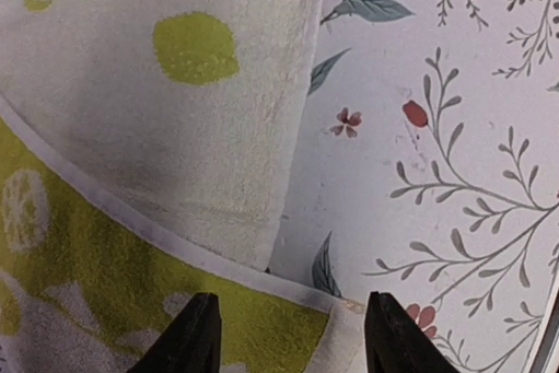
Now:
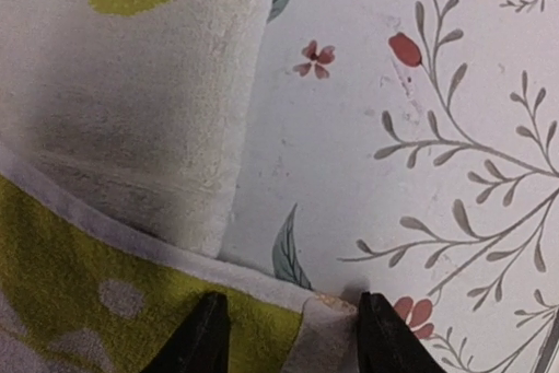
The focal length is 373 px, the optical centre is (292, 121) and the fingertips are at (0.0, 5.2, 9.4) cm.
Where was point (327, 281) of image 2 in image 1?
[353, 290]
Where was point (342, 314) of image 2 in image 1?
[361, 315]
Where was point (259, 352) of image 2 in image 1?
[293, 346]
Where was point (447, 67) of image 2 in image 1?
[448, 126]
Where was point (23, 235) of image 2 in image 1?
[105, 255]
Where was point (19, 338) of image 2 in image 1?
[92, 334]
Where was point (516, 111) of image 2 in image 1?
[503, 158]
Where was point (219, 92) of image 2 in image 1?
[270, 149]
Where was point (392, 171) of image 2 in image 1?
[403, 206]
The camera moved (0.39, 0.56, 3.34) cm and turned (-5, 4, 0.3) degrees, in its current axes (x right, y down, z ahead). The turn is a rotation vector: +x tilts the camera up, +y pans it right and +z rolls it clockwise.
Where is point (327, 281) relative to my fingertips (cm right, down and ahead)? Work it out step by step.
Same point in image 1: (353, 290)
Lens distortion: too large to triangulate
Estimated depth ≈ 9.6 cm
Right of the camera ≈ 1.0 cm
Down from the camera ≈ 4.4 cm
Offset = (right, down, depth) - fingertips = (1.0, 4.4, 9.6) - (0.0, 5.2, 9.4) = (1.0, -0.8, 0.2) cm
Would the fingertips close on that exact spot? maybe
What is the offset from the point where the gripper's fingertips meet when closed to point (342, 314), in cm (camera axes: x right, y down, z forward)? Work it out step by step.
Same point in image 1: (361, 315)
Lens distortion: too large to triangulate
Estimated depth ≈ 9.3 cm
Right of the camera ≈ 1.4 cm
Down from the camera ≈ 5.3 cm
Offset = (right, down, depth) - fingertips = (1.4, 5.3, 9.3) - (0.0, 5.2, 9.4) = (1.4, 0.1, -0.1) cm
Would the fingertips close on that exact spot? yes
